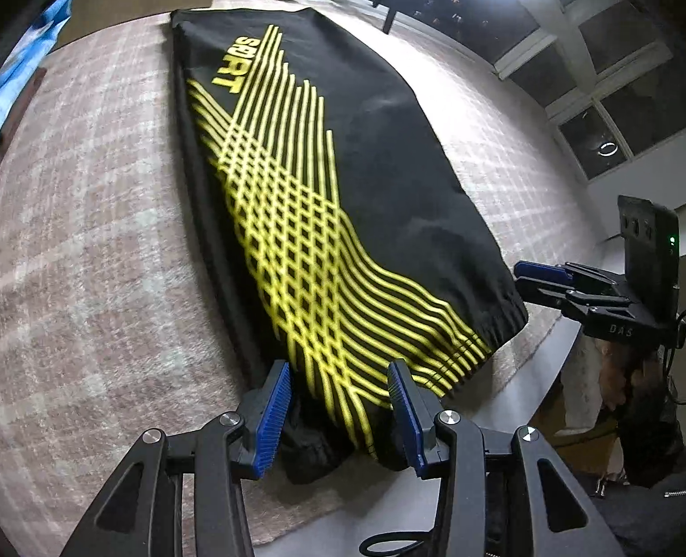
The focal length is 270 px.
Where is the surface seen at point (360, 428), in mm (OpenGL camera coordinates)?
(9, -76, -125)

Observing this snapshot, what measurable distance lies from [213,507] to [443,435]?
6.7 centimetres

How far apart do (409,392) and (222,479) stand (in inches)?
2.68

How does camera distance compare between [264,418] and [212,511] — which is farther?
[264,418]

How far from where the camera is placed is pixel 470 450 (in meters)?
0.059

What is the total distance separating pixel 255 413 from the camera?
0.262ft

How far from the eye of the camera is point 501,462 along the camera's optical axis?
0.060 meters

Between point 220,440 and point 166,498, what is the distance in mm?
26

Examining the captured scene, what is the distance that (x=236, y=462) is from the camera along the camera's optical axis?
0.060 metres

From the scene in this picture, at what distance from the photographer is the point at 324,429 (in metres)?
0.126

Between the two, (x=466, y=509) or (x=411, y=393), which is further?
(x=411, y=393)

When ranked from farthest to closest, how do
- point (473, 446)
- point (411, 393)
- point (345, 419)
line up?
point (345, 419)
point (411, 393)
point (473, 446)

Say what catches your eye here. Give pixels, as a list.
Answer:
- long black garment [390,170]
- pink plaid table cover [79,258]

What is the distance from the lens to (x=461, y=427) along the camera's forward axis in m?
0.069

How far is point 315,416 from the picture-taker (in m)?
0.127

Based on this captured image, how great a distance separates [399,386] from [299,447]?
6.3 cm

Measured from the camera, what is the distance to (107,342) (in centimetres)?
10.4

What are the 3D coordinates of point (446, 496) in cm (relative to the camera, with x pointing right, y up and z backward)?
(2.5, -5.1, -4.7)
